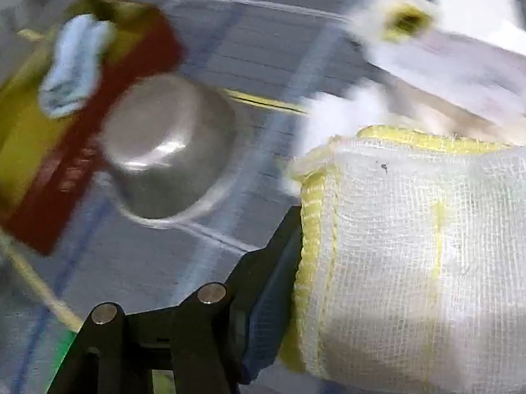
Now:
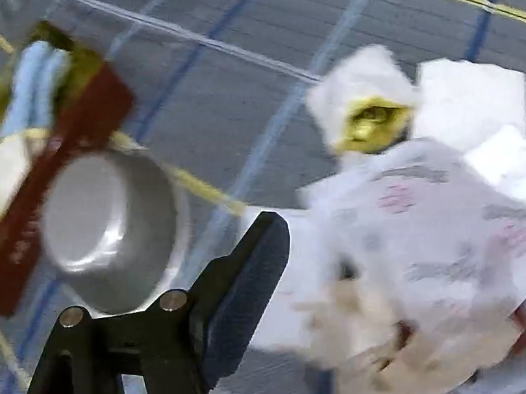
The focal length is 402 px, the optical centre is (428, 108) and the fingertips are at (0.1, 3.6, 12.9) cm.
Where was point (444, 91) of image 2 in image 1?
[456, 7]
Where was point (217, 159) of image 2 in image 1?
[269, 79]
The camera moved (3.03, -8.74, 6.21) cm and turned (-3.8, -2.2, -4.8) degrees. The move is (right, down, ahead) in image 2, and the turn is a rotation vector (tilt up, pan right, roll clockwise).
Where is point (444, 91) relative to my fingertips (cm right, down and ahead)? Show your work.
In image 1: (456, 7)
Lens distortion: small
Corrected for the turn = (456, 7) rotated by (3.8, 2.2, 4.8) degrees = (482, -19)
Disparity in y = -19 - 91 = -110 px
Pixels from centre = -19 - 108 = -127 px
Depth = (focal length * move down - pixels from centre * move ahead) / disparity = (402 * (-8.74) - (-127) * 6.21) / (-110) = (-3513.48 - (-788.67)) / (-110) = -2724.81 / (-110) = 24.8 cm
Right of the camera = (x - centre x) * depth / focal length = (444 - 428) * 24.8 / 402 = 1.0 cm
Down from the camera = (y - centre y) * depth / focal length = (91 - 108) * 24.8 / 402 = -1.0 cm
Offset = (right, down, depth) - fingertips = (1.0, -1.0, 24.8) - (0.1, 3.6, 12.9) = (0.9, -4.6, 11.9) cm
Between the fingers? no
